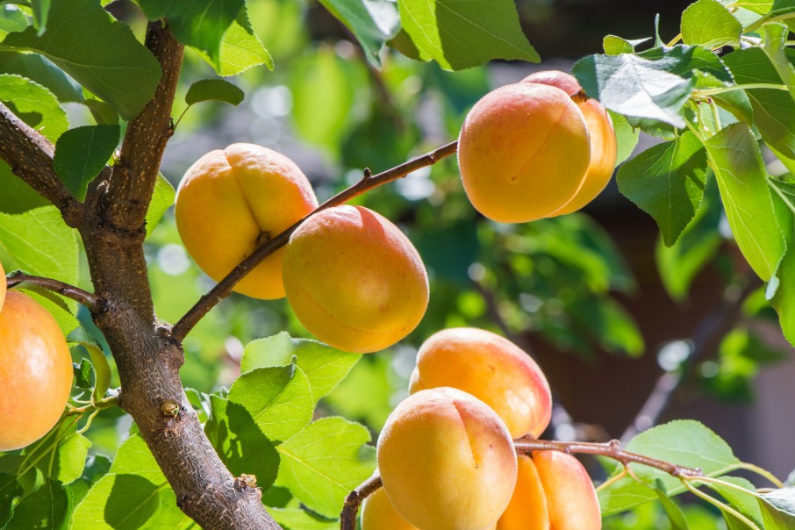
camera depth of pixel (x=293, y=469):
570 millimetres
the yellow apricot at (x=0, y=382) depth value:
448 millimetres
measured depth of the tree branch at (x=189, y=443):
479 millimetres
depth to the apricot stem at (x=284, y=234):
505 millimetres
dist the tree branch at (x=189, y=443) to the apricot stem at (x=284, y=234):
81 millimetres
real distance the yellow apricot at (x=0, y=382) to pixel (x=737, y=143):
242 millimetres
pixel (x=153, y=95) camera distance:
459 millimetres
